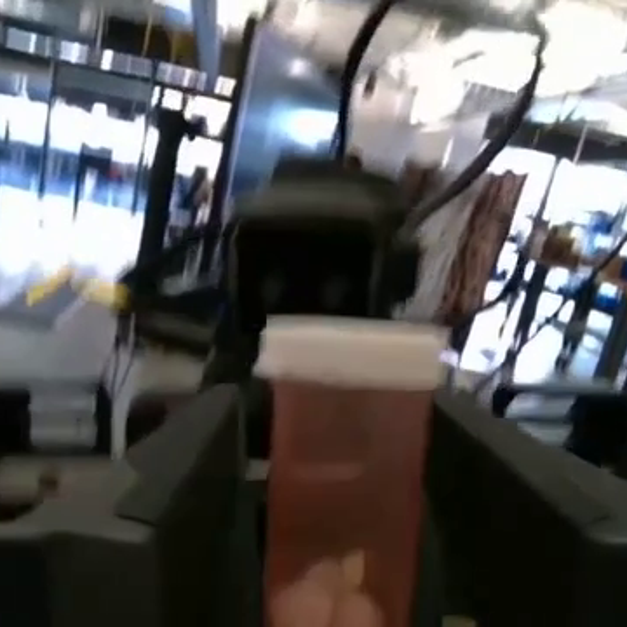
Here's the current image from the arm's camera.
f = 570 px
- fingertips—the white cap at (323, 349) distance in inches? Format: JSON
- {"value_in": 1.4}
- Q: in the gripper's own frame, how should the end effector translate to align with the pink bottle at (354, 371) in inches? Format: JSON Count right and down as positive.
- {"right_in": 0.1, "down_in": -0.9}
